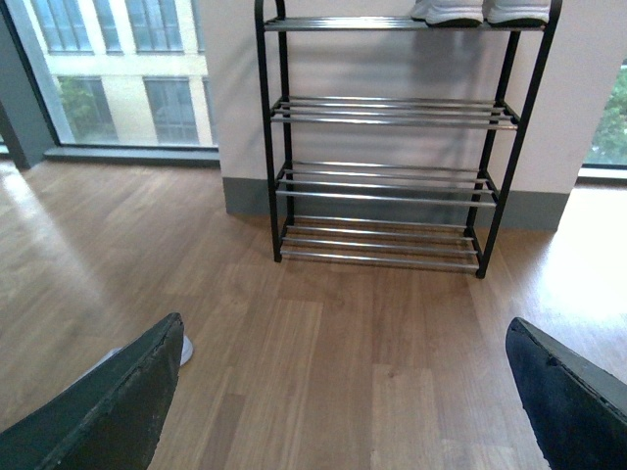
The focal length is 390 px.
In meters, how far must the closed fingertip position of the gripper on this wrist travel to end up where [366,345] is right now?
0.67

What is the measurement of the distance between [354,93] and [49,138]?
1274mm

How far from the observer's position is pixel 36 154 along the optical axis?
149.5 centimetres

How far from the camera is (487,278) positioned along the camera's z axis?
90.2cm

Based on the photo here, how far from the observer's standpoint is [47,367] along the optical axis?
0.72m

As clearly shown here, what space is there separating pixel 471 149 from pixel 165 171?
1.04 meters

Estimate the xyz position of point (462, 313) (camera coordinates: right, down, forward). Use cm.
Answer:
(31.0, 15.4, 80.8)

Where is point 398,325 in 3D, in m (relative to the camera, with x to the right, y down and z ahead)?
(0.169, 0.172, 0.781)

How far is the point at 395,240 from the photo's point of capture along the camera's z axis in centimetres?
106.7

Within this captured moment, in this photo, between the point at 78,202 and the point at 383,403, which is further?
the point at 78,202

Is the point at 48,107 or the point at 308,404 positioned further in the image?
the point at 48,107

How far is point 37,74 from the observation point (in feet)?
4.72

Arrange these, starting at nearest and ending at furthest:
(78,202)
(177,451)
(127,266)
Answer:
(177,451) < (127,266) < (78,202)

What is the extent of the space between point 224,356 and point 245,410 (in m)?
0.12

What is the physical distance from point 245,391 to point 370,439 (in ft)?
0.72

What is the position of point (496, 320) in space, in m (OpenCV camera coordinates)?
(0.370, 0.165, 0.787)

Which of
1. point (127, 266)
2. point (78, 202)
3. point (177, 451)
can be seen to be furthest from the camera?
point (78, 202)

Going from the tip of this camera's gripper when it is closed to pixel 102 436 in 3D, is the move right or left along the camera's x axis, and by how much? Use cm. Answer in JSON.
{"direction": "left", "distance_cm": 4.4}

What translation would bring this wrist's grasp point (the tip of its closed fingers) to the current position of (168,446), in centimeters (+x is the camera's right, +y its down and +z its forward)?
(-22.8, 29.1, 48.7)

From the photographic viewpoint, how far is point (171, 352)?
0.294 feet

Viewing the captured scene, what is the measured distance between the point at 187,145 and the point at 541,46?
1.27 meters

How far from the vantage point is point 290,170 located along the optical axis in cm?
105.8

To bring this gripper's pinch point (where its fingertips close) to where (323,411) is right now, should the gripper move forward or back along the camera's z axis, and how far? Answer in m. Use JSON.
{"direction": "forward", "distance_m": 0.531}

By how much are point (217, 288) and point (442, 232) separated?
64.1 centimetres

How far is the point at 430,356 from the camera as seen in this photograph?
28.19 inches

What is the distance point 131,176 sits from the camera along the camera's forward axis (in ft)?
4.57

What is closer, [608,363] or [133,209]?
[608,363]
